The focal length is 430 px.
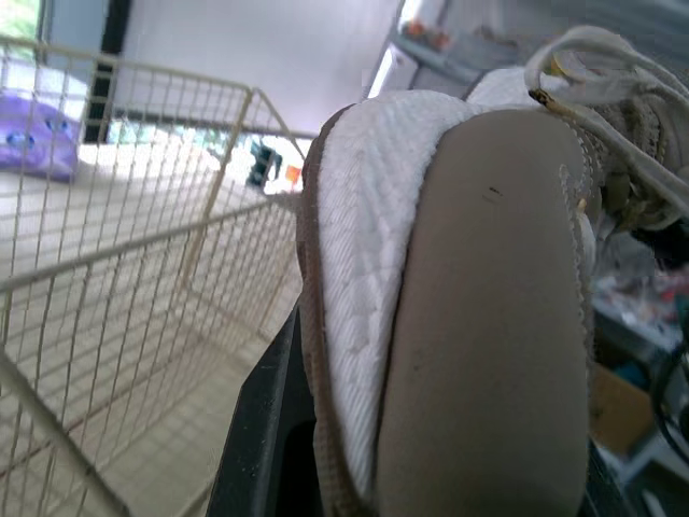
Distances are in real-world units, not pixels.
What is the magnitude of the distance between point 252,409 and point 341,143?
44 millimetres

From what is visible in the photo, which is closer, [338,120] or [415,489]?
[415,489]

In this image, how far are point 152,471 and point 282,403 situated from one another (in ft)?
0.82

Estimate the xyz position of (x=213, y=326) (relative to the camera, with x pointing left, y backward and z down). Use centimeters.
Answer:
(11.8, -37.4, 6.2)

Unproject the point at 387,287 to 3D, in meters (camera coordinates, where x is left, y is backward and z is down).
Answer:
(-0.006, -0.060, 0.004)

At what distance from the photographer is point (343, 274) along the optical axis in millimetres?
60

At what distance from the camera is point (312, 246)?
62 mm

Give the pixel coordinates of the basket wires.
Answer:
(130, 270)

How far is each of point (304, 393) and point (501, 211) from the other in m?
0.04

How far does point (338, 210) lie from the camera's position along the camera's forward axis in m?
0.06

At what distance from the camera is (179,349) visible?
0.35m

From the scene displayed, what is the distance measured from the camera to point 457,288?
57 millimetres

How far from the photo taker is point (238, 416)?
64 millimetres

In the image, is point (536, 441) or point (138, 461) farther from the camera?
point (138, 461)

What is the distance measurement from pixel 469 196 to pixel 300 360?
3.7 cm

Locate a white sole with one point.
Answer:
[366, 226]

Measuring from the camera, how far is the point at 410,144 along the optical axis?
0.07 meters

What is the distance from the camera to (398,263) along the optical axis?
0.201 feet

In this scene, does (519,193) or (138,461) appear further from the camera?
(138,461)
